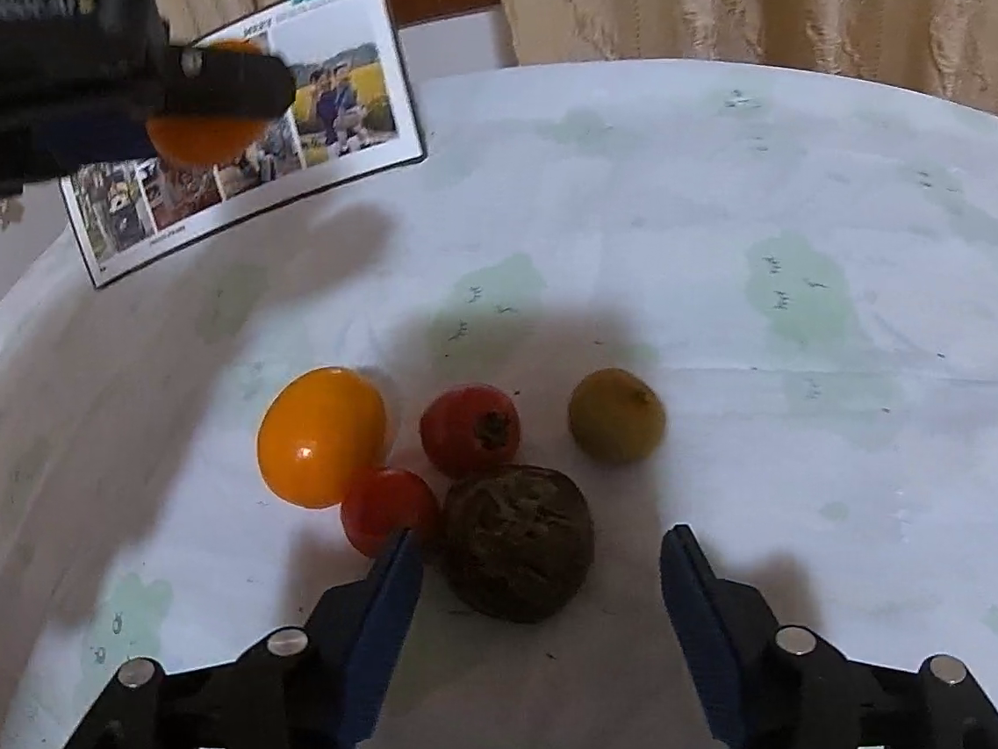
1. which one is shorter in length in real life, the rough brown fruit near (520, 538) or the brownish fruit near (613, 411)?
the brownish fruit
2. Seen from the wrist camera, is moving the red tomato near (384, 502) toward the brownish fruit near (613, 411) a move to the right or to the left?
right
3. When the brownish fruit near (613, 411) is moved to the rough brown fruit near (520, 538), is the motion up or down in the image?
down
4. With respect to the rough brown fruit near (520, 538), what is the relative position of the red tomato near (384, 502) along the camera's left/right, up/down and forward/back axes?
35 mm left, then 6 mm up, then 12 mm forward
